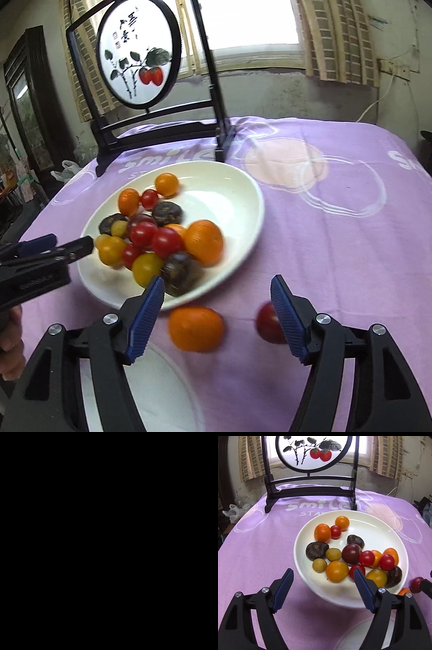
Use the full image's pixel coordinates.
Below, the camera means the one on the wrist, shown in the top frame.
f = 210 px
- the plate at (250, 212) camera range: 9.5 inches
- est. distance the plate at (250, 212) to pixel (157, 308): 6.6 inches
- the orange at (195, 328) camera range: 5.4 inches
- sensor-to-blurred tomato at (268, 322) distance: 5.4 inches
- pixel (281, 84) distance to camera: 31.5 inches
